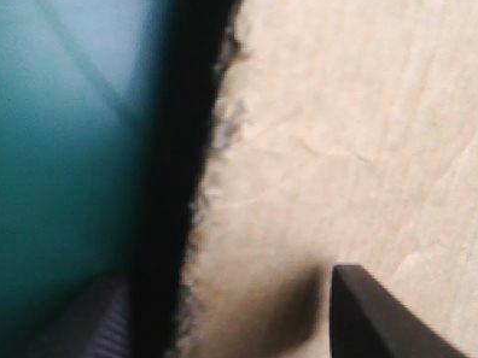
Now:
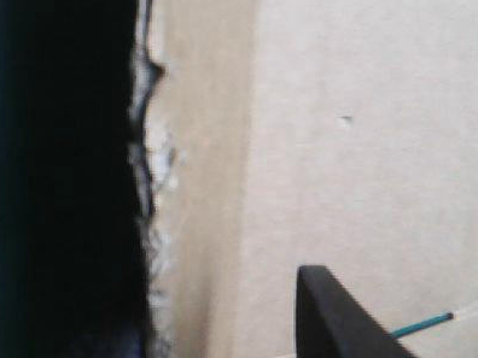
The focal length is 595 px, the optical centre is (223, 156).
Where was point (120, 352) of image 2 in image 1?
on the gripper
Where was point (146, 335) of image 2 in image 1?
on the gripper
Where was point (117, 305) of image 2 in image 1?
on the gripper
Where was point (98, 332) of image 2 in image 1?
on the gripper
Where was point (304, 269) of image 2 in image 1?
on the gripper
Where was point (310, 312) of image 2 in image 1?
on the gripper
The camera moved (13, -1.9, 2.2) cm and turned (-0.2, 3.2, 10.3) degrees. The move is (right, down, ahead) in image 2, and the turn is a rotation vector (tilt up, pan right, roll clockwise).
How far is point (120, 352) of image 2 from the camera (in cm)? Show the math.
In image 1: it moves with the camera, so can't triangulate
Depth by eye ≈ 8.6 cm
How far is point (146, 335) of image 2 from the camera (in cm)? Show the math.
In image 1: it moves with the camera, so can't triangulate
Depth by eye ≈ 9.7 cm
